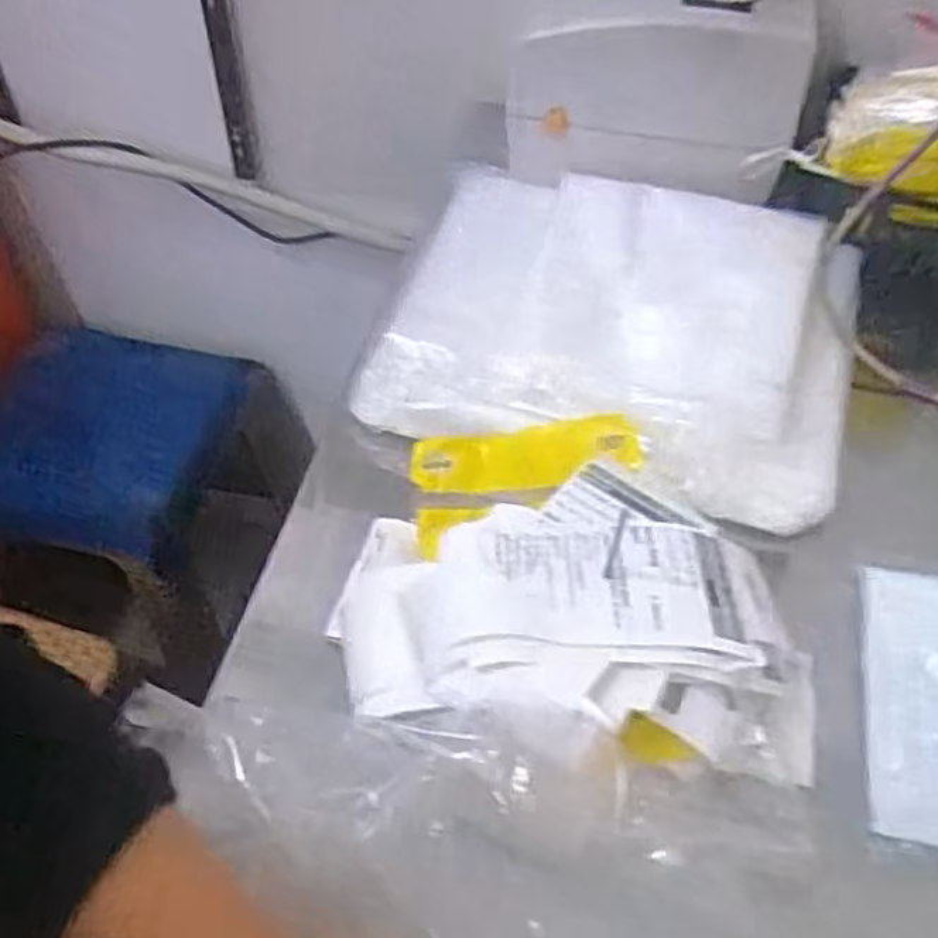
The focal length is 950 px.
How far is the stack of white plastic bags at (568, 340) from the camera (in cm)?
67.8
